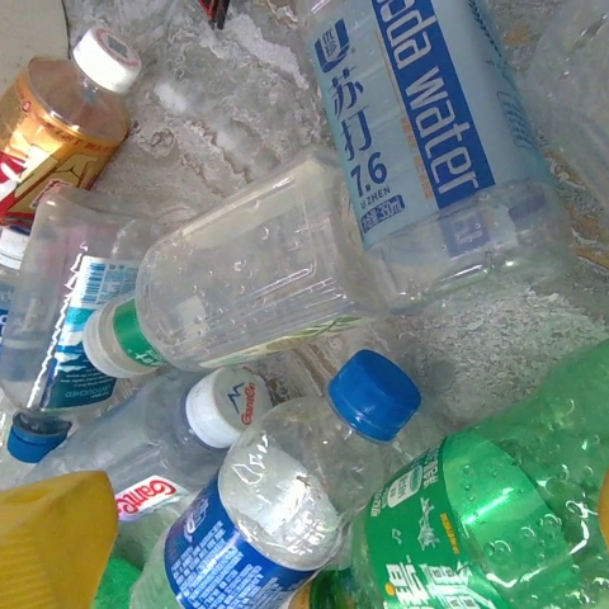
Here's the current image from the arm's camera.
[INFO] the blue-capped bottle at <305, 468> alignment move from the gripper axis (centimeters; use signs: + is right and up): -1.7, -5.1
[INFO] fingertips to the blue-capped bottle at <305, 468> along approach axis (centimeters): 6.0
